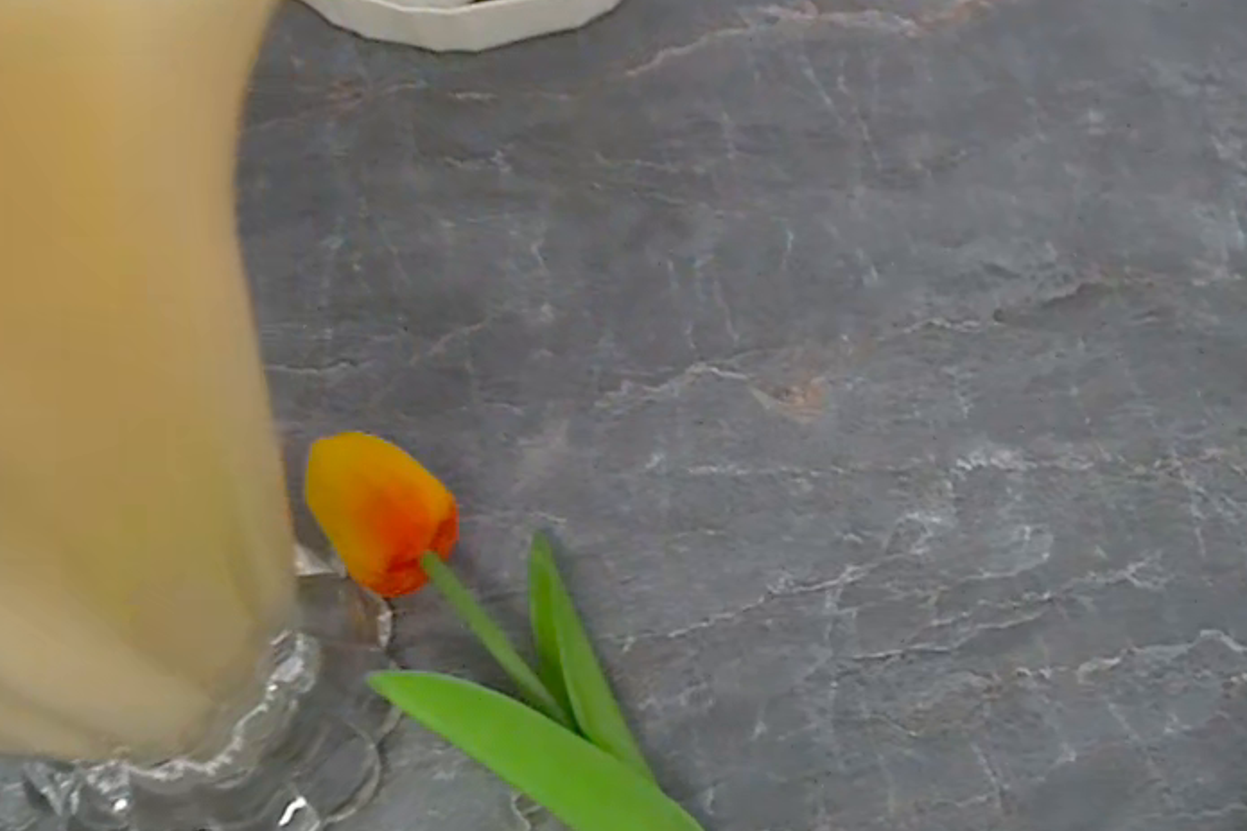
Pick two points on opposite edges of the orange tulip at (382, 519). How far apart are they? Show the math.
Actual size ≈ 4.0 cm
Edges: (309, 453), (426, 559)
Size in the image = sqrt((426 - 309)^2 + (559 - 453)^2) = 158 px
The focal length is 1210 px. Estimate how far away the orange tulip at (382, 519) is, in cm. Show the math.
Depth = focal length * actual size / size in the image = 1210 * 4.0 / 158 = 30.6 cm
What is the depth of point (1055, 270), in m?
0.39
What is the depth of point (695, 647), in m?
0.32
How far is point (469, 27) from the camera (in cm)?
40.2
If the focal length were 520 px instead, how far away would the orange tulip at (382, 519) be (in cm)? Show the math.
Depth = focal length * actual size / size in the image = 520 * 4.0 / 158 = 13.2 cm
